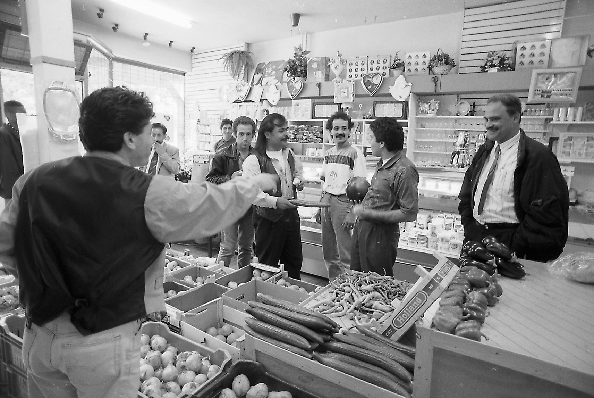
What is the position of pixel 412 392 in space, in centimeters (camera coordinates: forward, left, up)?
(141, -45, -76)

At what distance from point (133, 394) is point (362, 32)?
25.6 ft

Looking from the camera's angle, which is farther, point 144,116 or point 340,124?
point 340,124

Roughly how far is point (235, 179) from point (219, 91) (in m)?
8.67

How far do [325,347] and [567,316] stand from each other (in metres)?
1.00

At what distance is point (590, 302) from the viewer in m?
1.47

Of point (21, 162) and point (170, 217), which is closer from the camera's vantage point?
point (170, 217)

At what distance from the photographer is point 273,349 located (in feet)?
5.68

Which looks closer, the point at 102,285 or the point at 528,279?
the point at 102,285

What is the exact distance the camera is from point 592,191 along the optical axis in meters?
4.96

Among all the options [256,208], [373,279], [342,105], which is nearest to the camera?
[373,279]

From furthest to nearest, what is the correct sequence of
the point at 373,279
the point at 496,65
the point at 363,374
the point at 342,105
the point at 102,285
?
the point at 342,105
the point at 496,65
the point at 373,279
the point at 363,374
the point at 102,285

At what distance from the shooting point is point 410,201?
2.97 m

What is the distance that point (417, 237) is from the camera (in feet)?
15.9

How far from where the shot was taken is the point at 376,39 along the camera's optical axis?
743cm

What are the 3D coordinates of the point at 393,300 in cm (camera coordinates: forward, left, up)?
(220, -60, -63)

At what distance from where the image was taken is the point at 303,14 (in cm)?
689

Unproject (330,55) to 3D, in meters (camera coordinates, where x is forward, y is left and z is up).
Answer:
(8.02, -0.75, 3.22)

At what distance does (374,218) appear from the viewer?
309 cm

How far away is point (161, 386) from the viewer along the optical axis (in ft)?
6.41

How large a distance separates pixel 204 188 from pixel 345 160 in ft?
9.84

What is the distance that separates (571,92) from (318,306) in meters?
4.95

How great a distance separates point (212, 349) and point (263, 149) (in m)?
2.02
